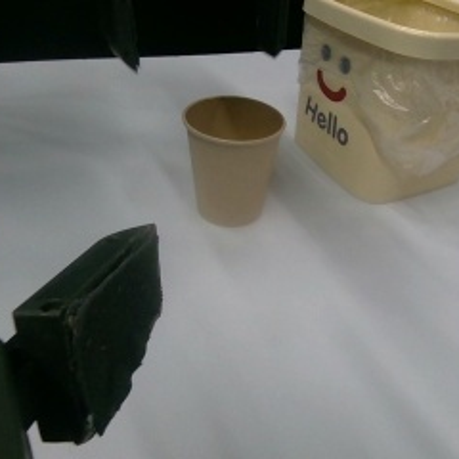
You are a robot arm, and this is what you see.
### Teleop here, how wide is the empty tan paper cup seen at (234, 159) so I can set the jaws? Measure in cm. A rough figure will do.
It's about 6 cm across.

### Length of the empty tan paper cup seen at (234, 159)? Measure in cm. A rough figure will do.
around 10 cm

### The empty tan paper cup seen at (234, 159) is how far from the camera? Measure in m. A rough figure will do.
Estimated at 0.28 m.

